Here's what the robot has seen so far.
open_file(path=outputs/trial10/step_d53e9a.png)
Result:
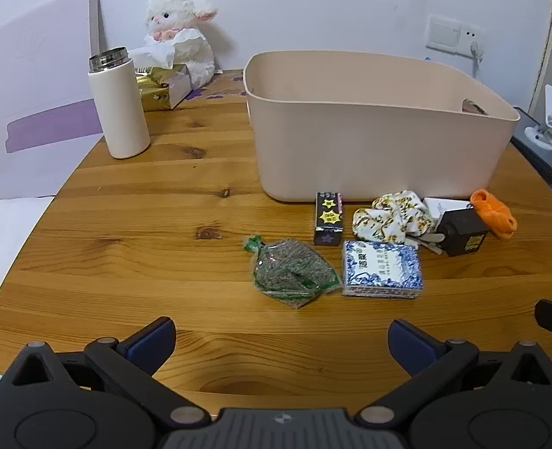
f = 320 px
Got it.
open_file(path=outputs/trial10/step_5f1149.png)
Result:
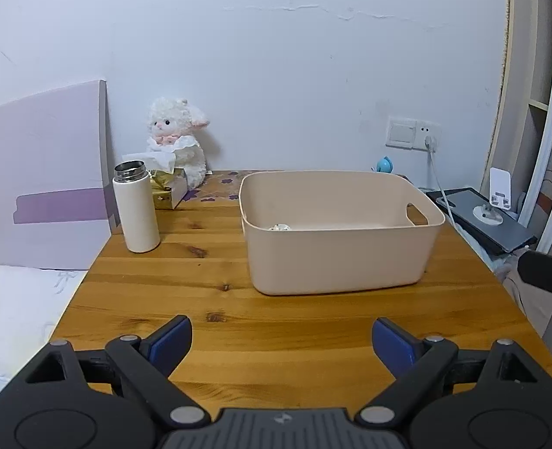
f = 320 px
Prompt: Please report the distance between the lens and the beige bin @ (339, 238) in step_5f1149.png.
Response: Close to 39.6 cm.

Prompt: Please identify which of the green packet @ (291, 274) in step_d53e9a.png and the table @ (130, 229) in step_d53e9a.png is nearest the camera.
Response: The green packet, it seems.

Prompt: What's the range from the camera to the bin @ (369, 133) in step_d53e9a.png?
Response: Roughly 26.3 cm.

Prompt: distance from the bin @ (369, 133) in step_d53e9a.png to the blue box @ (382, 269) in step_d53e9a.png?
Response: They're about 11.5 cm apart.

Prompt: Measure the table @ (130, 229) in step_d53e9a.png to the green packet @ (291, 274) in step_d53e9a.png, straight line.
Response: Somewhere around 18.6 cm.

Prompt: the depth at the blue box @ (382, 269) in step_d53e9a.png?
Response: Around 24.4 cm.

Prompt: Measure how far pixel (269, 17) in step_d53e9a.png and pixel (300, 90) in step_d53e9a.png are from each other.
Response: I'd say 35.1 cm.

